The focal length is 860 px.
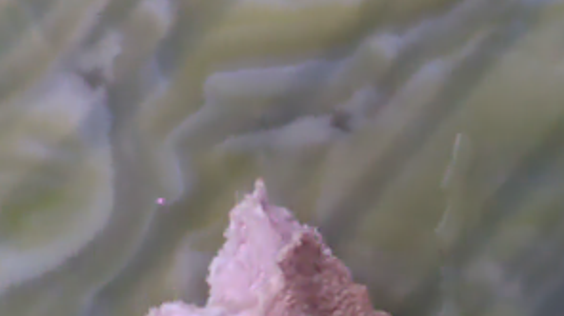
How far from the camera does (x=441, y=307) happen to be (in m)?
0.29

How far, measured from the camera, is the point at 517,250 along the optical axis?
0.961 ft

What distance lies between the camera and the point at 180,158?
0.28 meters

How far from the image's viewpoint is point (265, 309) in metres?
0.20

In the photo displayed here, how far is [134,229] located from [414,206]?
93 millimetres

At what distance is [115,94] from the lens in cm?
27.4

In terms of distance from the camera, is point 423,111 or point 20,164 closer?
point 20,164

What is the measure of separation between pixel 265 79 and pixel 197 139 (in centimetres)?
3.0

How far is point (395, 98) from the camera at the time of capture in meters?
0.29

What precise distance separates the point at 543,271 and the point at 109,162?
5.95 inches

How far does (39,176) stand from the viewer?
26.9 cm

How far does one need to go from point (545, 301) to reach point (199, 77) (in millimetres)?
141

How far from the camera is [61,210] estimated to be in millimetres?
270

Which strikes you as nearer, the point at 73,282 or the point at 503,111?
the point at 73,282

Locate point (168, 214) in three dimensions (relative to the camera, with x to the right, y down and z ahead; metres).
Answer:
(-0.036, 0.018, 0.275)

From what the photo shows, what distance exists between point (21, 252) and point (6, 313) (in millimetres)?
19

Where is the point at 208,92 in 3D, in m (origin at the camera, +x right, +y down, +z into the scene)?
(-0.024, -0.021, 0.278)

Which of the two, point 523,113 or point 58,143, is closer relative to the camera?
point 58,143

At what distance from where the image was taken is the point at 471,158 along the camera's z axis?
291mm

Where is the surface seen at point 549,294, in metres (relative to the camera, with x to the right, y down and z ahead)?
(0.093, 0.047, 0.294)
